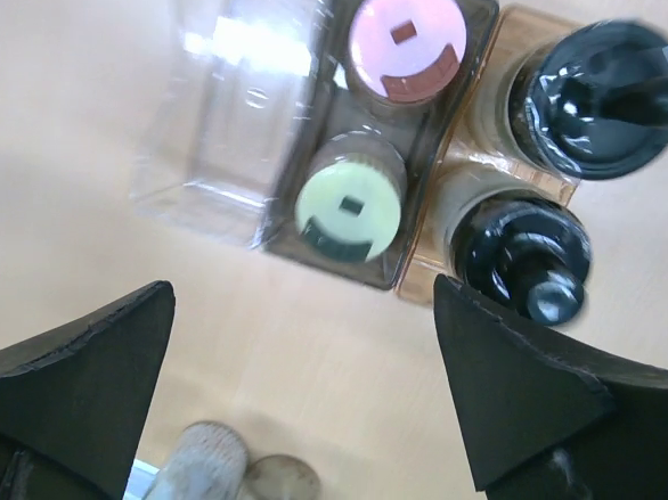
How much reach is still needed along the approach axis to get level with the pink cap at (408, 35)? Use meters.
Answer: 0.092 meters
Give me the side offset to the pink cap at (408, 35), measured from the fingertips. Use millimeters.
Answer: right by 42 millimeters
